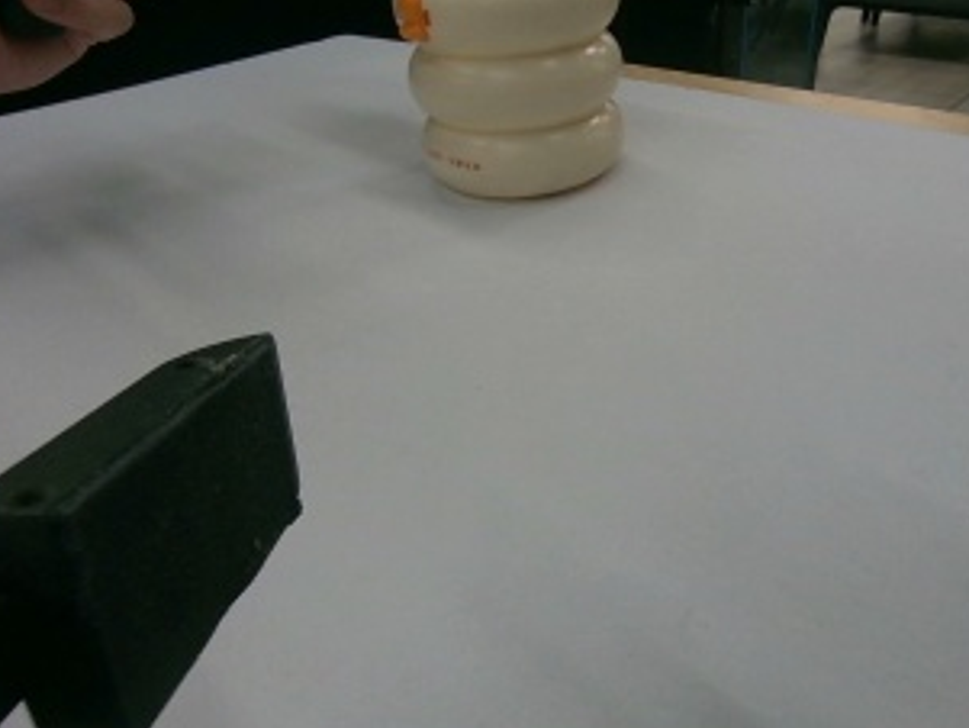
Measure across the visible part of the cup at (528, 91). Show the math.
Real span ~ 9.2 cm
Opposite edges: (413, 91), (613, 91)
Span in pixels = 613 - 413 = 200 px
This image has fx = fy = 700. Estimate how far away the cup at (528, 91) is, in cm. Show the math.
Depth = focal length * real span / span in pixels = 700 * 9.2 / 200 = 32.2 cm
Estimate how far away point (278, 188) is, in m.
0.37
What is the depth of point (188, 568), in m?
0.07
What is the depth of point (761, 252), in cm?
28.2
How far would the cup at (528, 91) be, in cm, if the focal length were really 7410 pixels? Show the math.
Depth = focal length * real span / span in pixels = 7410 * 9.2 / 200 = 340.9 cm
